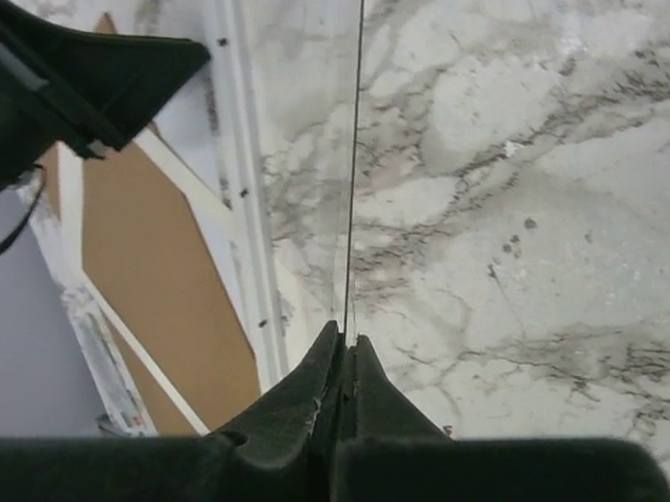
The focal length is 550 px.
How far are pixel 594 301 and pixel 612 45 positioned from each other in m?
0.113

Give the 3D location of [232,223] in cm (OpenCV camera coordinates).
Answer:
(-7.9, -2.1, 43.3)

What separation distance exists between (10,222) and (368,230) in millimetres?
669

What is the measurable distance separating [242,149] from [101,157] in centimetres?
9.4

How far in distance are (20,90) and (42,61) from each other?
2.0 cm

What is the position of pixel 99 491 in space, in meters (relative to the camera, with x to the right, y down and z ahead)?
(-0.014, 0.015, 0.033)

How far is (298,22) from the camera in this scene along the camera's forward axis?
321mm

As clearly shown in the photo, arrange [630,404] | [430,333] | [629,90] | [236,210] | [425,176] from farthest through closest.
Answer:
[236,210], [430,333], [425,176], [630,404], [629,90]

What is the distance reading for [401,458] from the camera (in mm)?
33

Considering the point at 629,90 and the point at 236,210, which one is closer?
the point at 629,90

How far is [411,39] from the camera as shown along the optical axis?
27.3cm

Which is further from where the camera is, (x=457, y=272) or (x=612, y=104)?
(x=457, y=272)

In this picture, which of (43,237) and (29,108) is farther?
(43,237)

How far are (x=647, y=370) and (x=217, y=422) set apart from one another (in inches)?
17.61

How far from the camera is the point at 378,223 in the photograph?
328 millimetres

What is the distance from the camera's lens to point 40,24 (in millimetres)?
307

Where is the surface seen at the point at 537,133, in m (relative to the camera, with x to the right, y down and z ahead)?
(0.092, -0.053, 0.242)

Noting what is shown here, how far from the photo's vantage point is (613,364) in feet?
0.819

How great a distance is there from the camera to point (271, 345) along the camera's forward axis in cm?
45.3

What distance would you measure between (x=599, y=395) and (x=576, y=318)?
4.3 cm

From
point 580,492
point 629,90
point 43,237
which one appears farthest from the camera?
point 43,237

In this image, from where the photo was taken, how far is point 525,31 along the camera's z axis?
23.2 centimetres

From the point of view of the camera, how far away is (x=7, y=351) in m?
0.801
